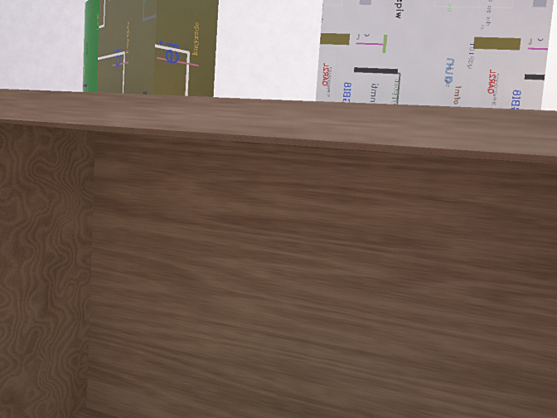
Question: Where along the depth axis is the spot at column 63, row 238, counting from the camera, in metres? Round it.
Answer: About 0.53 m.

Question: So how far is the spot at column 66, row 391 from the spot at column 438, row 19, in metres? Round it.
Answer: About 0.51 m.

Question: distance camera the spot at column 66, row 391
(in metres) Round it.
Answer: About 0.56 m.

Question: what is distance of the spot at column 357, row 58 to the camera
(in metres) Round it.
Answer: About 0.26 m.

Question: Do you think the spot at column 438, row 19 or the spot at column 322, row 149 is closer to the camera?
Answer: The spot at column 438, row 19.

